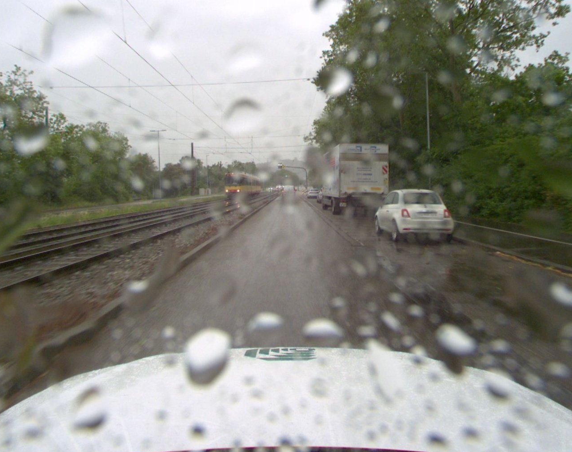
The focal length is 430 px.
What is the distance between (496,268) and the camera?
8.38m

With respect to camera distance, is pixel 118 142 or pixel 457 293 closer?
pixel 457 293

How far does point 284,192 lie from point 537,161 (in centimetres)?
4114

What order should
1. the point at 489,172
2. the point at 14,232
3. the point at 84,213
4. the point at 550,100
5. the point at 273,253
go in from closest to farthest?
1. the point at 273,253
2. the point at 14,232
3. the point at 489,172
4. the point at 84,213
5. the point at 550,100

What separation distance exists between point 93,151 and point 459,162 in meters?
46.3

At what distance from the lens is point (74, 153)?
54.5 metres

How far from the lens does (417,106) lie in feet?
125

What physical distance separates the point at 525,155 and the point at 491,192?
2366 mm

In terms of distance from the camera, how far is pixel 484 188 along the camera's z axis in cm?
1748

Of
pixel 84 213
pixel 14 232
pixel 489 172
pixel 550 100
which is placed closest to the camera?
pixel 14 232

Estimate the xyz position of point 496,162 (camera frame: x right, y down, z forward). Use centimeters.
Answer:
(859, -261, 1779)

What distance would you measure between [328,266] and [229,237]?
5.44m

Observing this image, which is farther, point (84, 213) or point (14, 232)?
point (84, 213)

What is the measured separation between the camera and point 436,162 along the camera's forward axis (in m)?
24.9

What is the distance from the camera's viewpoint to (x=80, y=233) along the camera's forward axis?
1435cm

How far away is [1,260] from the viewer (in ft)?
29.7

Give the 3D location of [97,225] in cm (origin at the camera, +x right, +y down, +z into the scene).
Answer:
(-825, -6, 1876)

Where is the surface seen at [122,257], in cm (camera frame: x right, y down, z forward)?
(-360, 66, 947)

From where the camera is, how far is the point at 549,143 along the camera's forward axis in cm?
1625

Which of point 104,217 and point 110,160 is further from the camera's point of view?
point 110,160

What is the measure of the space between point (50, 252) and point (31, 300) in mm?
4634

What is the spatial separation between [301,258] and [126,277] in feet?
12.3

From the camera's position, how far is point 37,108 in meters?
40.5
